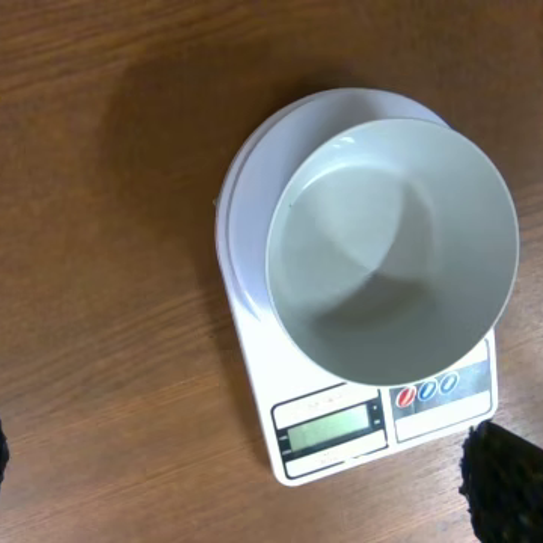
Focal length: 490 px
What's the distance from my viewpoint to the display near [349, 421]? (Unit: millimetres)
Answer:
298 millimeters
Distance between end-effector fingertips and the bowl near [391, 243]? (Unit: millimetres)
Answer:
191 millimeters
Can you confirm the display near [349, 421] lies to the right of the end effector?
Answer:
yep
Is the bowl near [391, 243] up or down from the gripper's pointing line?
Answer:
down
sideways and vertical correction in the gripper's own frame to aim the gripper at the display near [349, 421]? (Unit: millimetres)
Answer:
right: 64 millimeters, then down: 141 millimeters
